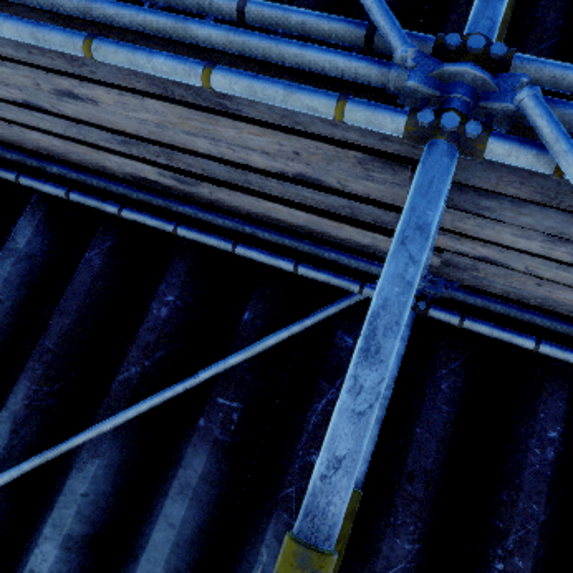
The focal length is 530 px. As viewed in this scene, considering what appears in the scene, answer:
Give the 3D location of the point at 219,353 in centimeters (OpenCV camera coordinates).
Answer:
(-34, 34, 284)

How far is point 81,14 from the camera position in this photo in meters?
1.44

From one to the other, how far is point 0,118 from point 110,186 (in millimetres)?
616

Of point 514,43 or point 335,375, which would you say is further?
point 514,43

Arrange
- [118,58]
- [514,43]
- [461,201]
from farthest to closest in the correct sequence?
[514,43]
[461,201]
[118,58]

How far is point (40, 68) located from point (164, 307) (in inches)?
51.7

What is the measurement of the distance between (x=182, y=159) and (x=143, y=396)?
4.11ft

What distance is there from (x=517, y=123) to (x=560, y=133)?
0.75 feet

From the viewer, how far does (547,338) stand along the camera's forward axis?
8.36ft

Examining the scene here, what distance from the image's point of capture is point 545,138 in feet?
3.46

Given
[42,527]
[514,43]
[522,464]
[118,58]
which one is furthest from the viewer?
[514,43]

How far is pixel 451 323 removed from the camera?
2.51 m

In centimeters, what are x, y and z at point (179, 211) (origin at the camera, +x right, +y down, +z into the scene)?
(-57, -43, 291)

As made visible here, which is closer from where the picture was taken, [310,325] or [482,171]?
[482,171]

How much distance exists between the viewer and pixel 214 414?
269 cm

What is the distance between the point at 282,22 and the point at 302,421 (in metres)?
1.88

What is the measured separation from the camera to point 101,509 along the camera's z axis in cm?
274

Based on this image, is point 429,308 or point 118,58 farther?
point 429,308

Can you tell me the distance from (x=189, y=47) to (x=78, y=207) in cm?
210

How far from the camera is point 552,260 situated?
1.89 m

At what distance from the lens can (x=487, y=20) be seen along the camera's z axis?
3.90ft

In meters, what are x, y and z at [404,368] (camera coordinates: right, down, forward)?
(0.61, 0.41, 2.72)

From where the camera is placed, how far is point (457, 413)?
2.56 meters
